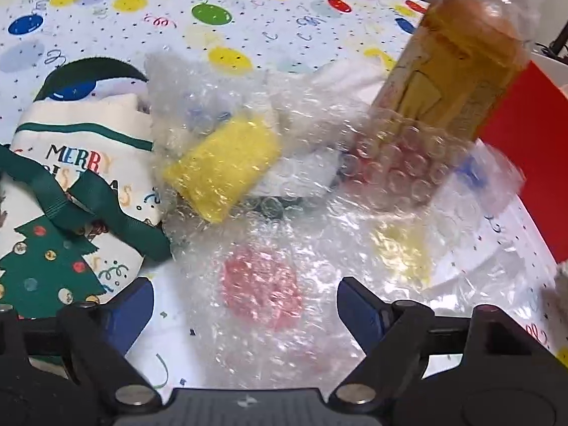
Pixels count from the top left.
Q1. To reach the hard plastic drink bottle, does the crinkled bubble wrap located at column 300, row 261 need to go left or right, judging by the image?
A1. Right

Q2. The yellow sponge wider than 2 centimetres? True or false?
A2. True

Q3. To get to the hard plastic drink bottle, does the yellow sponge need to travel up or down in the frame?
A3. Up

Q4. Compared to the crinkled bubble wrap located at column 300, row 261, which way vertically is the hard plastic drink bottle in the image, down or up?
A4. Up

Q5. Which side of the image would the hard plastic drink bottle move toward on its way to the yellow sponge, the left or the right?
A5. Left

